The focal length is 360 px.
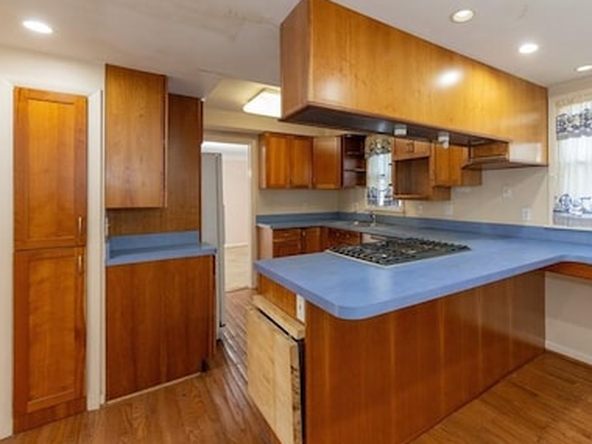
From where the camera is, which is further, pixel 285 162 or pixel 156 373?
pixel 285 162

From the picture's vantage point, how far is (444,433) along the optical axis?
2.01 m

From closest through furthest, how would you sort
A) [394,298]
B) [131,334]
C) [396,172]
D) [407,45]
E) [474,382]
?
1. [394,298]
2. [407,45]
3. [474,382]
4. [131,334]
5. [396,172]

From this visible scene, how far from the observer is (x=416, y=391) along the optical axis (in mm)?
1993

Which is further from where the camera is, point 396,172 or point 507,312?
point 396,172

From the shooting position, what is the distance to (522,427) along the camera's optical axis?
1.94 meters

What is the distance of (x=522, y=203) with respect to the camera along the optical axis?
9.06ft

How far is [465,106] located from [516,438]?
1973mm

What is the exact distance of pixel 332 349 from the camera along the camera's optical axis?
1.69 m

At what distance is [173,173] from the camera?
338cm

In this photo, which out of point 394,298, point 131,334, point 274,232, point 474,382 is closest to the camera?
point 394,298

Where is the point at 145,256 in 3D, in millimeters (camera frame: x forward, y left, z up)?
(2918, 1018, -226)

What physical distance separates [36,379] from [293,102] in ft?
7.53

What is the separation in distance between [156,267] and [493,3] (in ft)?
8.87

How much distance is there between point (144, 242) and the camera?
333 centimetres

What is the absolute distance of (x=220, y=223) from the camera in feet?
11.9

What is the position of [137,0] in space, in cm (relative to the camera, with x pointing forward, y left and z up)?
(176, 68, 102)

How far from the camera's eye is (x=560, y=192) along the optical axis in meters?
2.47

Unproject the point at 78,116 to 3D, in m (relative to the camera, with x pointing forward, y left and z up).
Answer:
(2.59, 1.32, 0.70)

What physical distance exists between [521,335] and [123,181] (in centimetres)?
317

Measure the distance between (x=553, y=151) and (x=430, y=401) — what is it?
214 centimetres

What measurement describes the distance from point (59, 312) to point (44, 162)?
0.93 metres

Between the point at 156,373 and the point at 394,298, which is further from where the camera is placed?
the point at 156,373
